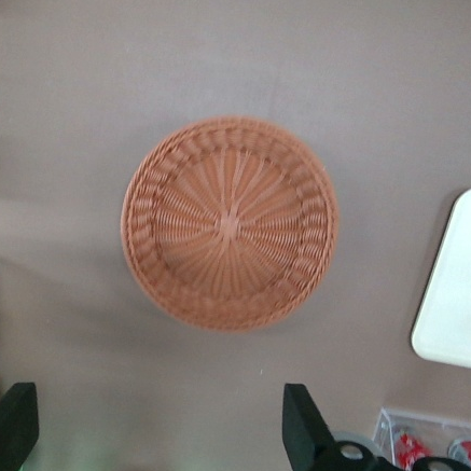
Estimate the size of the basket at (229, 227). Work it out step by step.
True size ~ 29.2 cm
Edges: (153, 300), (307, 147)
Apparent size = sqrt((307 - 153)**2 + (300 - 147)**2) = 217 px
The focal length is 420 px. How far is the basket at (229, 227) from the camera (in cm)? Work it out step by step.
Distance = focal length * true size / apparent size = 420 * 29.2 / 217 = 56.5 cm
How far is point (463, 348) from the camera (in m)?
0.639
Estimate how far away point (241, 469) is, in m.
0.708
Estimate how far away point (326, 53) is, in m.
0.565
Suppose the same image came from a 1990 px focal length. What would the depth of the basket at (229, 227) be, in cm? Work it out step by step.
Distance = focal length * true size / apparent size = 1990 * 29.2 / 217 = 267.8 cm
